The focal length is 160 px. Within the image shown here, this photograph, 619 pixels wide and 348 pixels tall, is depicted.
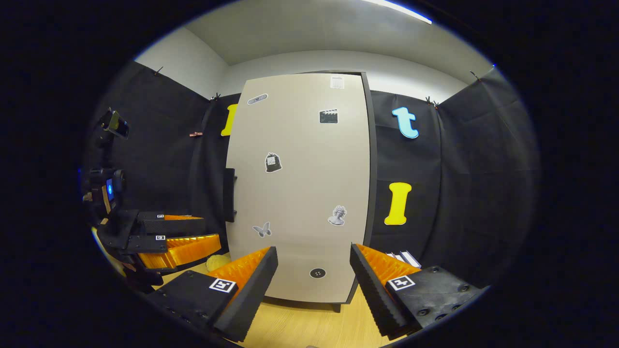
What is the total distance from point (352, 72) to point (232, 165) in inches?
18.73

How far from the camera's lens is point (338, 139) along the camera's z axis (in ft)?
1.173

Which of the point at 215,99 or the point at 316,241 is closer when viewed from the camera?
the point at 316,241

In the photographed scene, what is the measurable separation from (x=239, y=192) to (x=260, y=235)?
141 millimetres

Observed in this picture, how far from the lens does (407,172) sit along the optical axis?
874 millimetres

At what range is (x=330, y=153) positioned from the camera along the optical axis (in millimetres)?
359

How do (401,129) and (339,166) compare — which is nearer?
(339,166)

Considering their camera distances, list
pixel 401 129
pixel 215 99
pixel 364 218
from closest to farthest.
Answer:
pixel 364 218 < pixel 401 129 < pixel 215 99

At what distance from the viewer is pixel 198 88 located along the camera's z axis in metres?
1.000

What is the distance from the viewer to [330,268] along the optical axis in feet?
1.103

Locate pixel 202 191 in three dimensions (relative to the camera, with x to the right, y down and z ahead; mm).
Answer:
(-847, 119, 1009)

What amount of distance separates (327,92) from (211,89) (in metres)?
1.568

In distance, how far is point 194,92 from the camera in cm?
88.5

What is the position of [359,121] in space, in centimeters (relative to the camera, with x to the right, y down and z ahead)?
(12.1, -15.8, 34.8)

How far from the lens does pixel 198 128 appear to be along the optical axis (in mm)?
1023

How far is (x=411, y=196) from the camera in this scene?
861 millimetres

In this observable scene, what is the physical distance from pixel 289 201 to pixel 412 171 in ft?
2.922

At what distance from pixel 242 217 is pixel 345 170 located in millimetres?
296

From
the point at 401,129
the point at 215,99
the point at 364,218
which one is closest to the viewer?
the point at 364,218

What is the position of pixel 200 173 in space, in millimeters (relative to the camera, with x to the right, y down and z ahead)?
(-875, -41, 1013)

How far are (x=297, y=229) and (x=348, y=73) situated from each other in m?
0.532

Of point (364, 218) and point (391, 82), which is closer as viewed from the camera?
point (364, 218)

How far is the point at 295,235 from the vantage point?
0.353m
